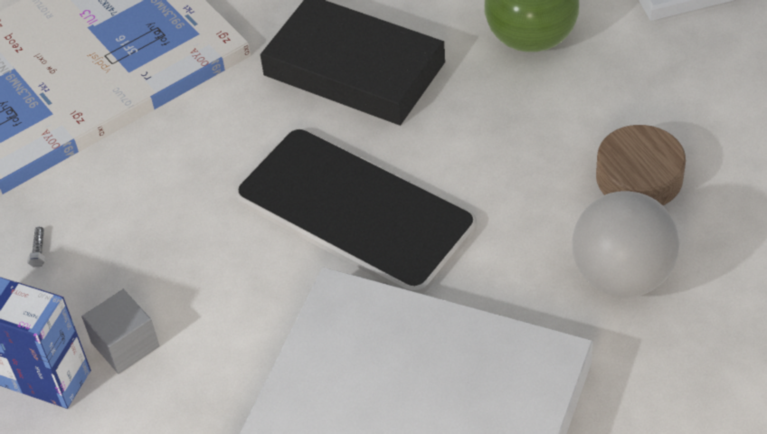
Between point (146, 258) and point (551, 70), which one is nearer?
point (146, 258)

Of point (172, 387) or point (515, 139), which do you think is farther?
point (515, 139)

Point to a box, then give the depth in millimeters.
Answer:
[354,59], 1031 millimeters

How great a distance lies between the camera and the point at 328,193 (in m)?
0.979

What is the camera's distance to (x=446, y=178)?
99.2 centimetres

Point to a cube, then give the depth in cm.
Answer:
[120,331], 89.8 cm

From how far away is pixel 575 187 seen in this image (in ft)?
3.217

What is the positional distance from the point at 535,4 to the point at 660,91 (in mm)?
101

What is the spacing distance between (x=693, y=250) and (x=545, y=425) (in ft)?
0.547

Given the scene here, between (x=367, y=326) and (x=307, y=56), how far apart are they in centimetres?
22.3

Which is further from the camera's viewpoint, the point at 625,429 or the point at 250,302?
the point at 250,302

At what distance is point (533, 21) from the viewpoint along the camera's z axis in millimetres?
1015

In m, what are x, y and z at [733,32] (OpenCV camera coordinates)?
(0.235, -0.124, 1.056)

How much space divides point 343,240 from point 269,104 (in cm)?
13.2

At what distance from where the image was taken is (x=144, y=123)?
3.401ft

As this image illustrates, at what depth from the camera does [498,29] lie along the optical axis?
40.55 inches

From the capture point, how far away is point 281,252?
37.90 inches

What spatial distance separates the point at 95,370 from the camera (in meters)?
0.917

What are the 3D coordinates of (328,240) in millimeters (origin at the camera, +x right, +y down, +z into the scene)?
(-33, 15, 956)
